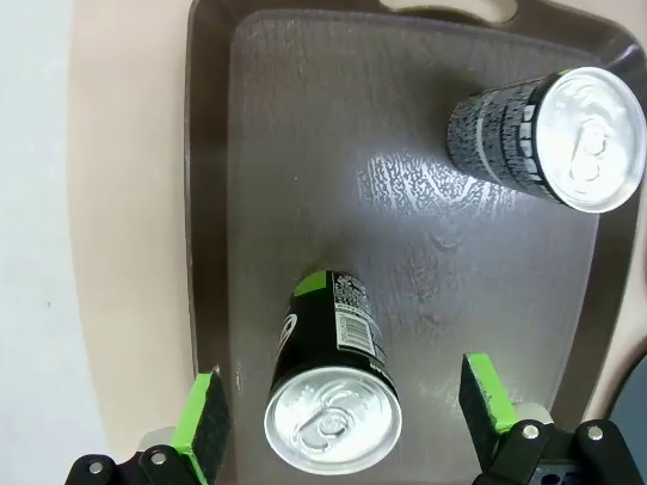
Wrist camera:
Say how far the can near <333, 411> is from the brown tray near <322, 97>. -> 16.7 centimeters.
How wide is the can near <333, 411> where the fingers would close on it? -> 4.3 centimeters.
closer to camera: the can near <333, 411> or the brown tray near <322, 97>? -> The can.
